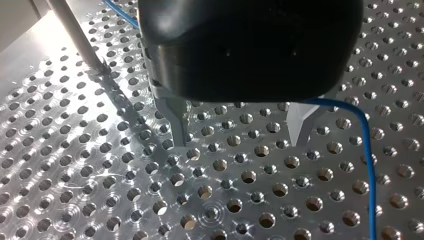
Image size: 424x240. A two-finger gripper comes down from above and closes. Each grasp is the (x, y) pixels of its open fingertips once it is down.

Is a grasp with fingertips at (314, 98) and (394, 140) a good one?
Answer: Yes

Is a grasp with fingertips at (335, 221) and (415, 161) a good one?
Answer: No

